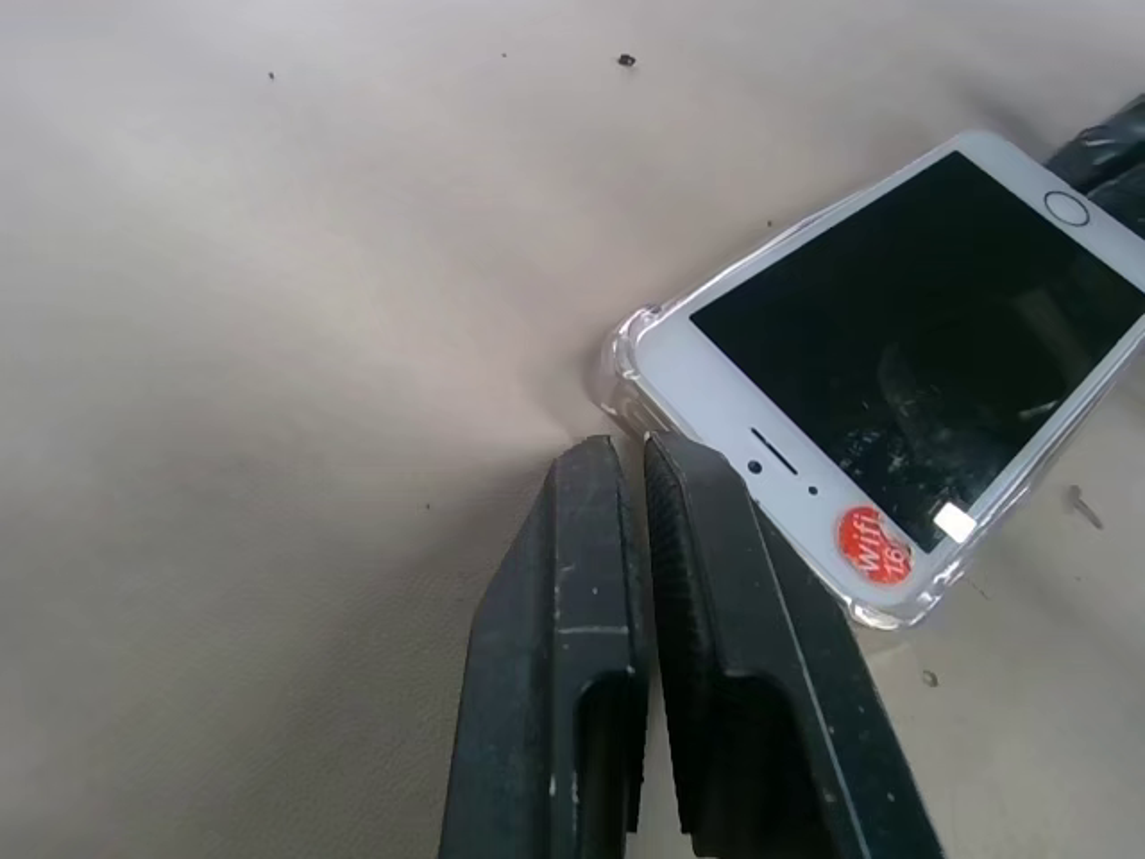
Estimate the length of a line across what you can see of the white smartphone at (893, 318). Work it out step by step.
Actual size ≈ 5.6 cm
Edges: (803, 226), (1038, 467)
Size in the image = √((1038 - 803)² + (467 - 226)²) = 337 px
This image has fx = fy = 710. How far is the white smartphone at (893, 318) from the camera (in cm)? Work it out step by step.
Distance = focal length × actual size / size in the image = 710 × 5.6 / 337 = 11.8 cm
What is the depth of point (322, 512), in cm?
9.5
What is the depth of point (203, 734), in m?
0.080
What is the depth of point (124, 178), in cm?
11.4
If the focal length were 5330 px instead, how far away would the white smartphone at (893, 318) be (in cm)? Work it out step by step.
Distance = focal length × actual size / size in the image = 5330 × 5.6 / 337 = 88.6 cm
